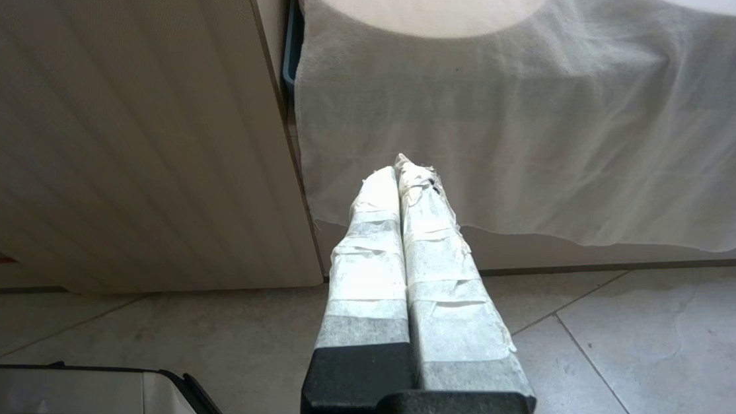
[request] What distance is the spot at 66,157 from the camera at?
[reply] 0.391 m
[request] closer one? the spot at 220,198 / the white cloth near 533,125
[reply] The white cloth near 533,125
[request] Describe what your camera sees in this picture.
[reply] My gripper's two tape-wrapped fingers point toward a pale cloth hanging above a tiled floor, with a beige panel with vertical grooves on the left.
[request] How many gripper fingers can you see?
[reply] Two
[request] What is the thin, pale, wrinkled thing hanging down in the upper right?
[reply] A piece of cloth
